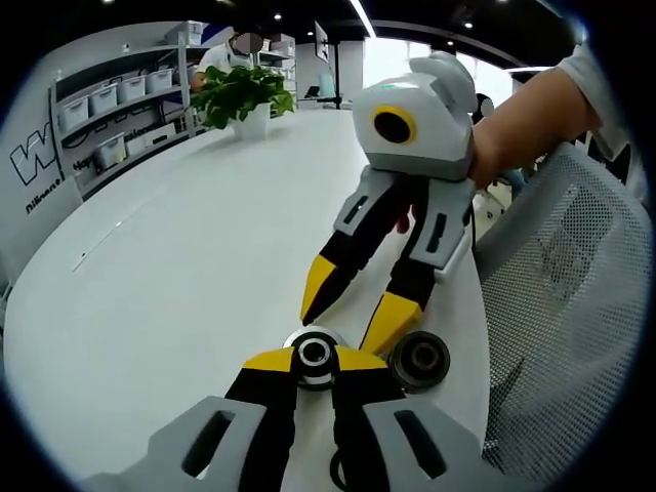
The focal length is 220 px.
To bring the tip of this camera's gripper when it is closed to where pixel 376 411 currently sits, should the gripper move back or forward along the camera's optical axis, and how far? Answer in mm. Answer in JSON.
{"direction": "back", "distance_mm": 62}

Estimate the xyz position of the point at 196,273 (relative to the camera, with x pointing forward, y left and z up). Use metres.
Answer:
(0.195, 0.130, -0.025)

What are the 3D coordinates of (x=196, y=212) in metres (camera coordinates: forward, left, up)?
(0.289, 0.193, 0.055)

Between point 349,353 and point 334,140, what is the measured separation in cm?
60.8

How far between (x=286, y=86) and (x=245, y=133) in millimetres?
4040

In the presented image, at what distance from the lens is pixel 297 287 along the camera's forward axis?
184 millimetres

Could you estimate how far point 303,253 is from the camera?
217 mm

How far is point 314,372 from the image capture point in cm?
11.2

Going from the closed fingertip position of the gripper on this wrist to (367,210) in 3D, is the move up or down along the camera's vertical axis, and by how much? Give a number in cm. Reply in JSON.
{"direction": "up", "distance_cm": 8.5}

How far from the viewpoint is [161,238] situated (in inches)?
9.54

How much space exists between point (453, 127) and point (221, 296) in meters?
0.212

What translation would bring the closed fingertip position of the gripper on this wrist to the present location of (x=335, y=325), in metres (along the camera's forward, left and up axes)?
(0.040, -0.006, 0.001)

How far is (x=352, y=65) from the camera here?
3780 mm

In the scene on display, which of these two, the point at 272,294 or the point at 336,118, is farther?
the point at 336,118

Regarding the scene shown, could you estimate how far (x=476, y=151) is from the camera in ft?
0.423

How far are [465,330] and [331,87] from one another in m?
2.146

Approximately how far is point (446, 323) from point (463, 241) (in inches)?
3.24

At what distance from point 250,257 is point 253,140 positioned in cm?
58.8

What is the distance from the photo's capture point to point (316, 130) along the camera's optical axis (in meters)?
0.725

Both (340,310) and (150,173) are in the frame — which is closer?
(340,310)

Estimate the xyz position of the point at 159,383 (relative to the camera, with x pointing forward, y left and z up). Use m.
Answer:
(0.105, 0.125, -0.104)

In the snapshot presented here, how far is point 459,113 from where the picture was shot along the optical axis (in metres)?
0.094

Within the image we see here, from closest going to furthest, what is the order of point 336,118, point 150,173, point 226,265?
point 226,265 → point 150,173 → point 336,118

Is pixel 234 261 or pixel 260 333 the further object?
pixel 234 261

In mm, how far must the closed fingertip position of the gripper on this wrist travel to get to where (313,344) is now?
13

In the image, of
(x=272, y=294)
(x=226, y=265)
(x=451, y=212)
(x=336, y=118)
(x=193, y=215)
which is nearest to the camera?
(x=451, y=212)

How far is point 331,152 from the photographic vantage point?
1.587 ft
